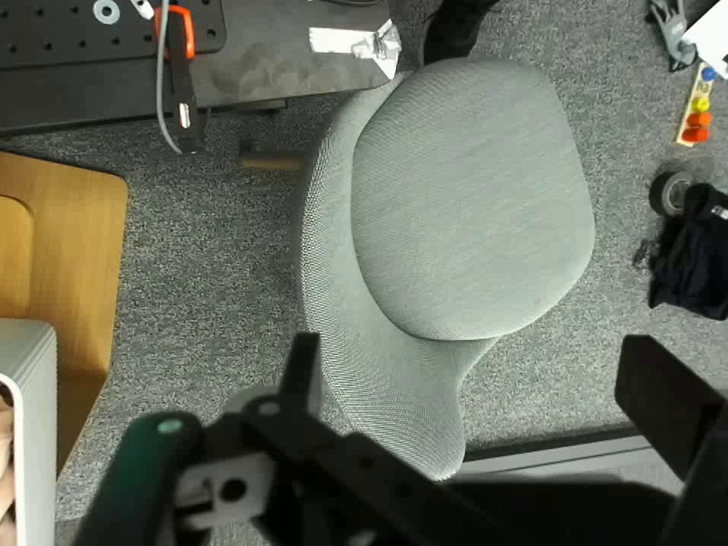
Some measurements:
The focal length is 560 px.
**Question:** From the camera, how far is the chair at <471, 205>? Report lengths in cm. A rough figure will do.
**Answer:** About 88 cm.

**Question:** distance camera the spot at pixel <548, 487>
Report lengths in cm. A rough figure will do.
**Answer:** 9 cm.

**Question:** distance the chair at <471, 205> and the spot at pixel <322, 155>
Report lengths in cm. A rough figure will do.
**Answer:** Straight line: 41 cm.

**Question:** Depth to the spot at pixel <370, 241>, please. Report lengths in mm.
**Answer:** 854 mm.

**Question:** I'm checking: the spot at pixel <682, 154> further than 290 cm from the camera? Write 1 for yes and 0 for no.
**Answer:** 0

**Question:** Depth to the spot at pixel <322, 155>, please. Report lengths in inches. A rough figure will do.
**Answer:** It's 21 in away.

